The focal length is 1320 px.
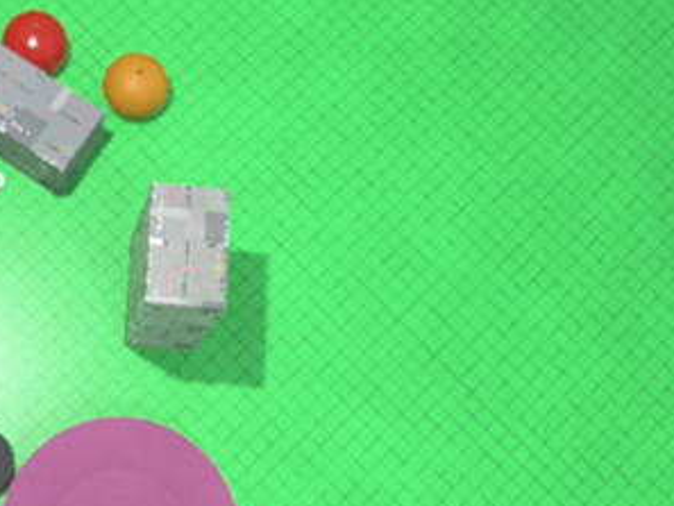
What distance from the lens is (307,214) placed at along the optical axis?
1.234 m

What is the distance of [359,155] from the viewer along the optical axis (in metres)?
1.264

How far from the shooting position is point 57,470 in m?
1.103

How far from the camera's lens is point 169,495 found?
1.128 metres
